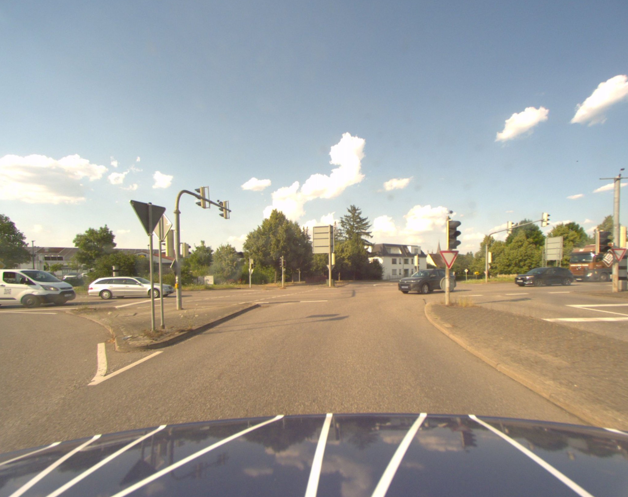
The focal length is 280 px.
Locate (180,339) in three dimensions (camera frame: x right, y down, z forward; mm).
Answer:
(-3115, 2139, 6565)

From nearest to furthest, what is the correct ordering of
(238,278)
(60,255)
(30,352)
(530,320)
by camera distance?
1. (30,352)
2. (530,320)
3. (238,278)
4. (60,255)

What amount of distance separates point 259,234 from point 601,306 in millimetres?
31237

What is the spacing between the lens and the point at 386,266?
72299mm

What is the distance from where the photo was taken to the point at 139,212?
654 centimetres

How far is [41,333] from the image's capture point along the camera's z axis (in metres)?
8.63

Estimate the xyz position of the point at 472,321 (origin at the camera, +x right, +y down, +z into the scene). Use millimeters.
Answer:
(4719, 2140, 7798)

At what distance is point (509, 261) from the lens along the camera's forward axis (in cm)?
4916

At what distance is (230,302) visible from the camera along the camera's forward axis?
1578cm

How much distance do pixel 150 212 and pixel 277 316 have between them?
18.0 feet

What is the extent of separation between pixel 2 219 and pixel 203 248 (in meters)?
23.0

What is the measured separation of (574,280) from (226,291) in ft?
99.8

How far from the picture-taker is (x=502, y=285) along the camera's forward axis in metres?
26.5

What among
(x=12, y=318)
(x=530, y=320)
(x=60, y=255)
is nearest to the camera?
(x=530, y=320)

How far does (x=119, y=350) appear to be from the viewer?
19.5 ft

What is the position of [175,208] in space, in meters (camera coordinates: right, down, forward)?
(-5.79, -1.63, 12.34)

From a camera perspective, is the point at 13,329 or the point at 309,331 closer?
the point at 309,331

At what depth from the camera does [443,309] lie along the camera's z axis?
10.1 meters

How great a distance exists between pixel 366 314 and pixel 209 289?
2251cm

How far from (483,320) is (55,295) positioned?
63.3 ft

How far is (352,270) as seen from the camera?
188 feet

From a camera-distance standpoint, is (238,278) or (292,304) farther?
(238,278)
